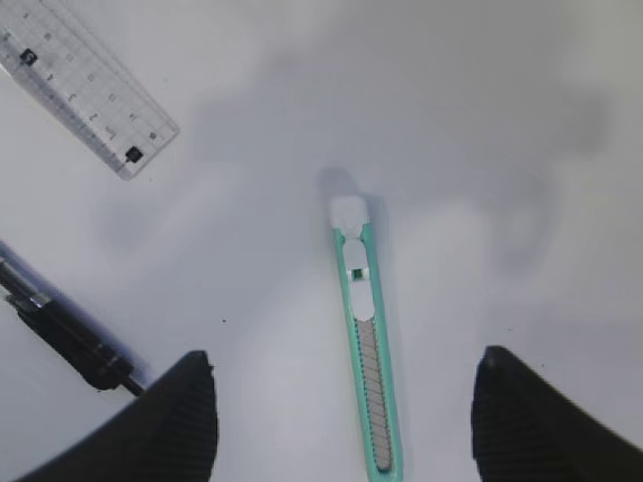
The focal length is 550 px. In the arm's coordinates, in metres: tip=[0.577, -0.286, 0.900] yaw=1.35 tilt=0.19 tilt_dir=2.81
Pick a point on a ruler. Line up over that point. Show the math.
Ruler: at (38, 42)
Spot straight below the gripper: (332, 255)
Error right in the image ~ -0.110 m
Error up in the image ~ 0.080 m
Image right, in the arm's axes = (cos(yaw), sin(yaw)) = (cos(1.35), sin(1.35)) = (0.219, 0.976)
Image up, in the arm's axes = (-sin(yaw), cos(yaw)) = (-0.976, 0.219)
Move = error right * image right + error up * image up = -0.110 * (0.219, 0.976) + 0.080 * (-0.976, 0.219) = (-0.102, -0.090) m
Target = tip + move = (0.577, -0.286) + (-0.102, -0.090) = (0.475, -0.376) m
Length of the move = sqrt((-0.102)**2 + (-0.090)**2) = 0.136 m
Already lined up (within 0.02 m)? 0.136 >= 0.02, so no
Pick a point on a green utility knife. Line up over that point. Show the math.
Green utility knife: at (349, 216)
Spot straight below the gripper: (332, 255)
Error right in the image ~ 0.007 m
Error up in the image ~ 0.015 m
Image right, in the arm's axes = (cos(yaw), sin(yaw)) = (cos(1.35), sin(1.35)) = (0.219, 0.976)
Image up, in the arm's axes = (-sin(yaw), cos(yaw)) = (-0.976, 0.219)
Move = error right * image right + error up * image up = 0.007 * (0.219, 0.976) + 0.015 * (-0.976, 0.219) = (-0.013, 0.010) m
Target = tip + move = (0.577, -0.286) + (-0.013, 0.010) = (0.564, -0.276) m
Length of the move = sqrt((-0.013)**2 + 0.010**2) = 0.016 m
Already lined up (within 0.02 m)? 0.016 < 0.02, so yes
